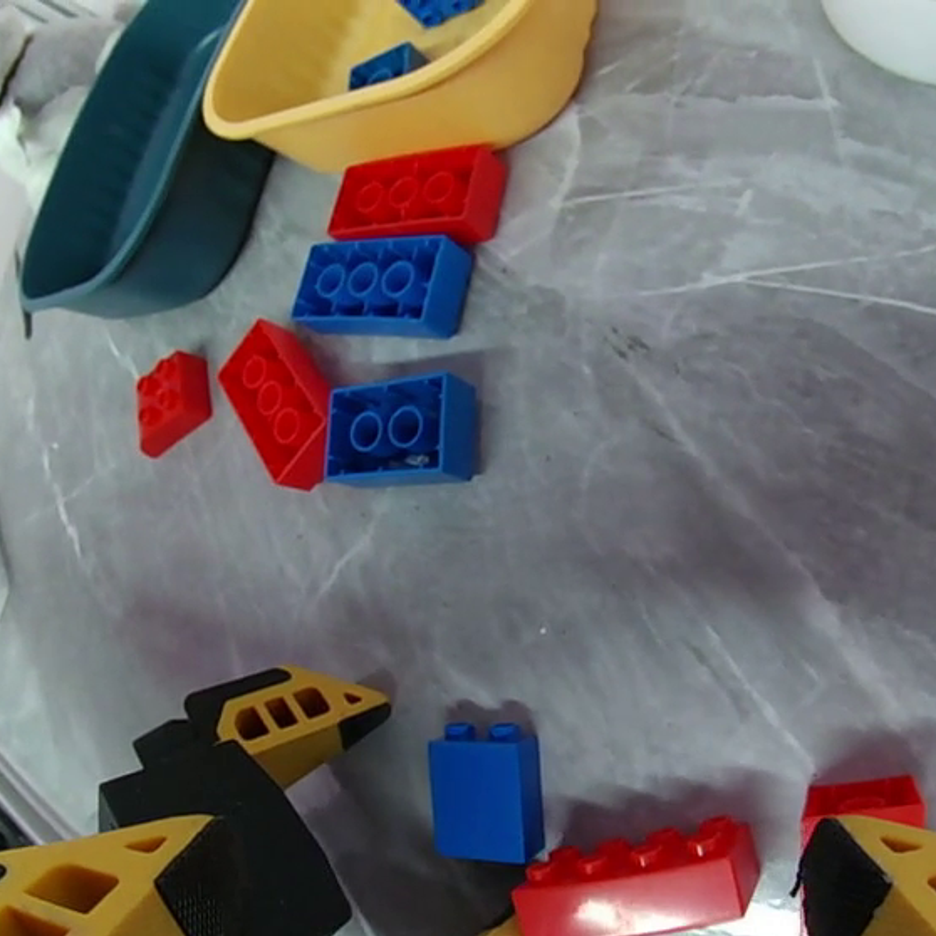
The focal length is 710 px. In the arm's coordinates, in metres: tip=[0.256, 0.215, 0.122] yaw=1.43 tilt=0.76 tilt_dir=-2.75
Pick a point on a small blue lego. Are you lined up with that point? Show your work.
Small blue lego: at (487, 780)
Spot straight below the gripper: (700, 740)
Offset right in the picture ≈ -0.061 m
Offset up in the picture ≈ -0.013 m
Picture right, in the arm's axes = (cos(yaw), sin(yaw)) = (cos(1.43), sin(1.43)) = (0.140, 0.990)
Picture up, in the arm's axes = (-sin(yaw), cos(yaw)) = (-0.990, 0.140)
Move = offset right * picture right + offset up * picture up = -0.061 * (0.140, 0.990) + (-0.013) * (-0.990, 0.140) = (0.004, -0.062) m
Target = tip + move = (0.256, 0.215) + (0.004, -0.062) = (0.260, 0.153) m
Distance to move = sqrt(0.004^2 + (-0.062)^2) = 0.062 m
Lined up (within 0.02 m)? 0.062 >= 0.02, so no
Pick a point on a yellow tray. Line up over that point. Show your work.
Yellow tray: at (500, 76)
Spot straight below the gripper: (700, 740)
Offset right in the picture ≈ -0.038 m
Offset up in the picture ≈ 0.206 m
Picture right, in the arm's axes = (cos(yaw), sin(yaw)) = (cos(1.43), sin(1.43)) = (0.140, 0.990)
Picture up, in the arm's axes = (-sin(yaw), cos(yaw)) = (-0.990, 0.140)
Move = offset right * picture right + offset up * picture up = -0.038 * (0.140, 0.990) + 0.206 * (-0.990, 0.140) = (-0.209, -0.009) m
Target = tip + move = (0.256, 0.215) + (-0.209, -0.009) = (0.047, 0.206) m
Distance to move = sqrt((-0.209)^2 + (-0.009)^2) = 0.209 m
Lined up before moving (within 0.02 m)? 0.209 >= 0.02, so no
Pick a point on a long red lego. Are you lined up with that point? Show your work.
Long red lego: at (272, 379)
Spot straight below the gripper: (700, 740)
Offset right in the picture ≈ -0.150 m
Offset up in the picture ≈ 0.126 m
Picture right, in the arm's axes = (cos(yaw), sin(yaw)) = (cos(1.43), sin(1.43)) = (0.140, 0.990)
Picture up, in the arm's axes = (-sin(yaw), cos(yaw)) = (-0.990, 0.140)
Move = offset right * picture right + offset up * picture up = -0.150 * (0.140, 0.990) + 0.126 * (-0.990, 0.140) = (-0.146, -0.131) m
Target = tip + move = (0.256, 0.215) + (-0.146, -0.131) = (0.110, 0.084) m
Distance to move = sqrt((-0.146)^2 + (-0.131)^2) = 0.196 m
Lined up (within 0.02 m)? 0.196 >= 0.02, so no
